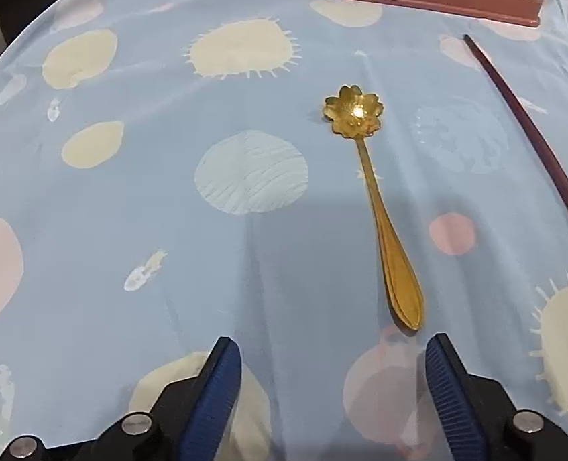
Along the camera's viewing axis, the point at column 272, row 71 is 21.3 cm out.
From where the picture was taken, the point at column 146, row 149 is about 18.1 cm away.
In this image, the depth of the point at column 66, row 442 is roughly 10.8 cm.
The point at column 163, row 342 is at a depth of 13.1 cm.
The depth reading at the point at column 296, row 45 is 22.7 cm.
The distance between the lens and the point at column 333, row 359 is 12.6 cm.
